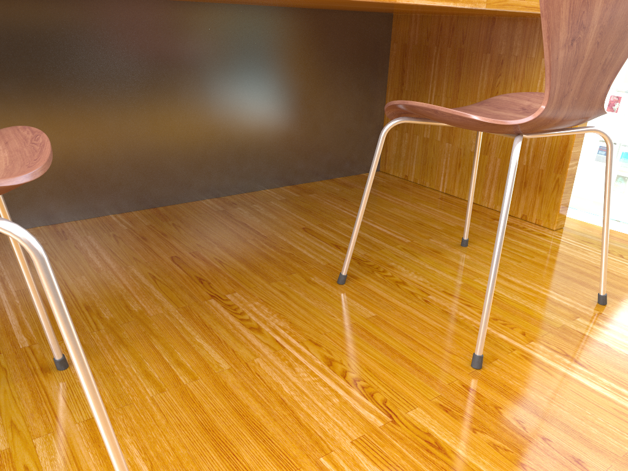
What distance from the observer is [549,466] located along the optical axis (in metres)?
0.71

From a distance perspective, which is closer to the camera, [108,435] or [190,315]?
[108,435]

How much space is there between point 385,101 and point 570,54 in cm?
119

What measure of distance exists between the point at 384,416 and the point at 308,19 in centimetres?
129

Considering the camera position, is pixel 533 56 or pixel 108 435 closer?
pixel 108 435

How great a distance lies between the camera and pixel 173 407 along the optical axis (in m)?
0.78

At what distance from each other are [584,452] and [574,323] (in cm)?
37

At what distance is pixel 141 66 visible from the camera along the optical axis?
56.2 inches

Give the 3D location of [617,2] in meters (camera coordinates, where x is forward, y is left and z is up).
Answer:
(0.81, -0.45, 0.35)

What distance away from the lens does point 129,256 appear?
49.4 inches

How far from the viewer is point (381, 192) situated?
1.81 m

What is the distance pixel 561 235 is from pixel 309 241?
703 millimetres

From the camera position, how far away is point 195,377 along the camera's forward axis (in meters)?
0.85

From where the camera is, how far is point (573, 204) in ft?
5.27

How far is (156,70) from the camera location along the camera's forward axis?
57.1 inches

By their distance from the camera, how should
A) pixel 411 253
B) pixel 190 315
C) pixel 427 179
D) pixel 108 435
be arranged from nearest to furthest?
pixel 108 435
pixel 190 315
pixel 411 253
pixel 427 179

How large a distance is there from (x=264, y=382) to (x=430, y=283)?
49cm

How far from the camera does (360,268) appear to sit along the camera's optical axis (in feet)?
4.08

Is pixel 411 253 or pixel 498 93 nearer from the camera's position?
pixel 411 253

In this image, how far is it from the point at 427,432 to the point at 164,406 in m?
0.37

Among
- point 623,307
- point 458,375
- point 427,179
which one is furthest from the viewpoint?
point 427,179

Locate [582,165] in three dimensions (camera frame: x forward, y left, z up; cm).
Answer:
(156, -77, 20)

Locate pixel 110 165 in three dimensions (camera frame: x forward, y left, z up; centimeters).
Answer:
(146, 55, 19)
